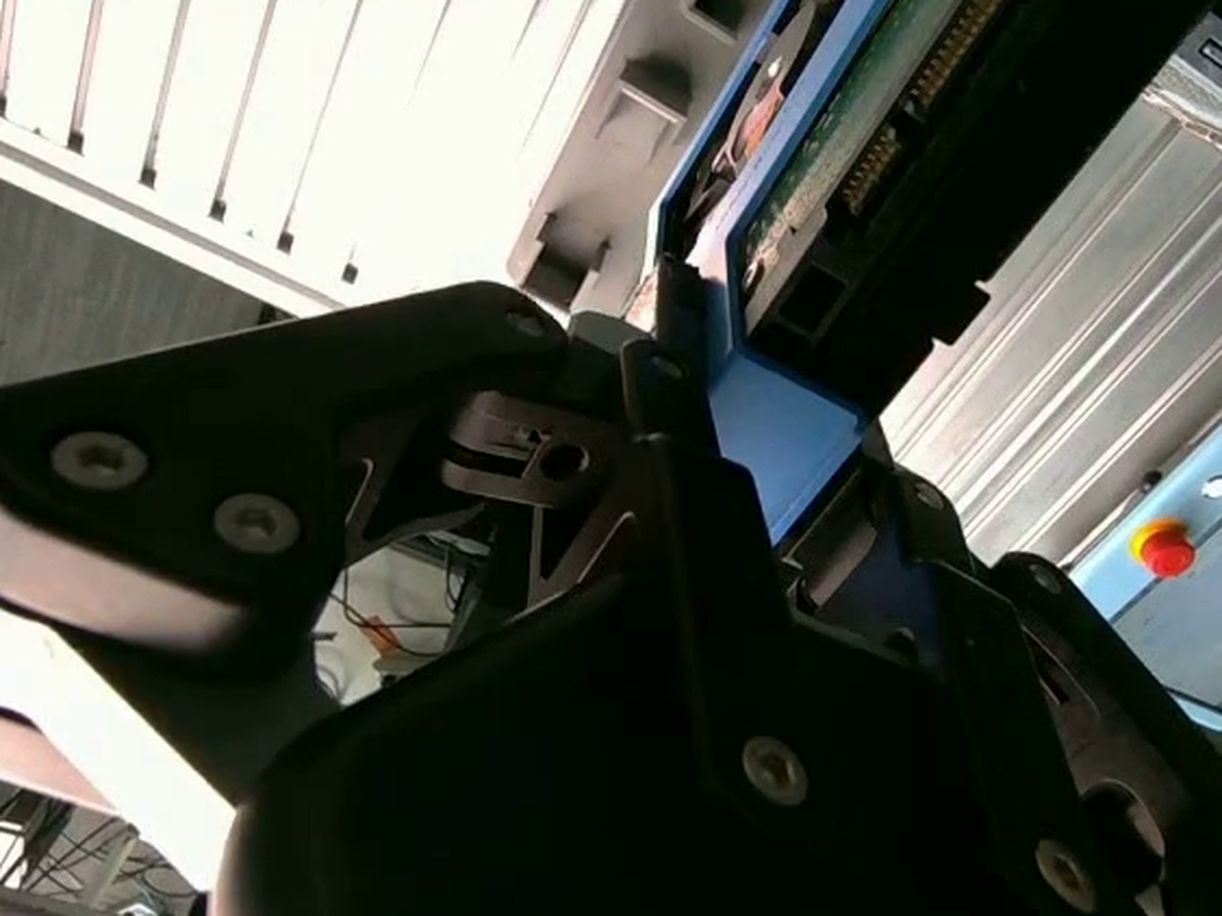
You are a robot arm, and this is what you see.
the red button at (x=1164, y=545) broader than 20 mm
Yes.
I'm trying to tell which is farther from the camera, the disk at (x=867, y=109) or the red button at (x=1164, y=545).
The red button.
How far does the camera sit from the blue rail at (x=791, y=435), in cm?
12.9 cm.
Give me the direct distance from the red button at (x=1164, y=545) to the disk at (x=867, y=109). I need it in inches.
19.7 in.
